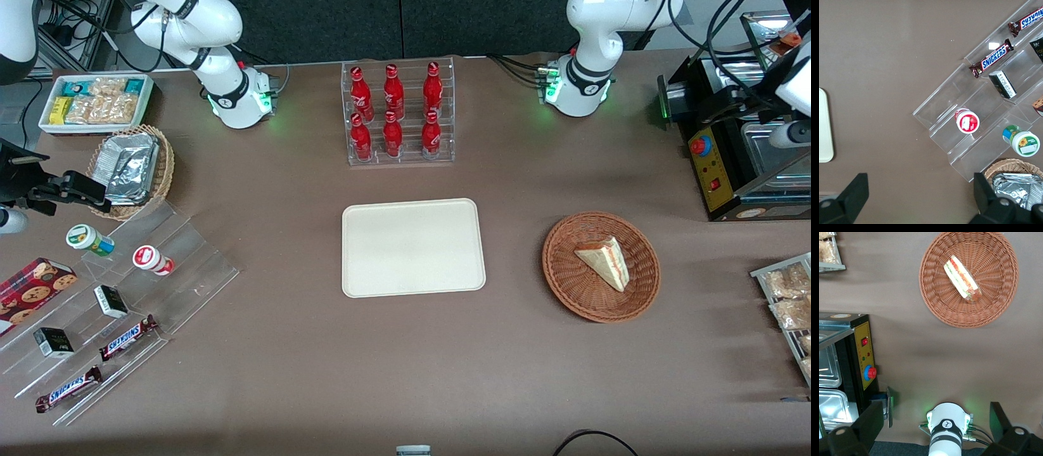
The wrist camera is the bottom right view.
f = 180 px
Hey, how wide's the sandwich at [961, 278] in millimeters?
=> 51 millimetres
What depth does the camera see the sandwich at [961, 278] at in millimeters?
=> 495 millimetres
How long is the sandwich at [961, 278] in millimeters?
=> 141 millimetres
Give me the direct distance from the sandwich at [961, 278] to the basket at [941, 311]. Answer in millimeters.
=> 134 millimetres
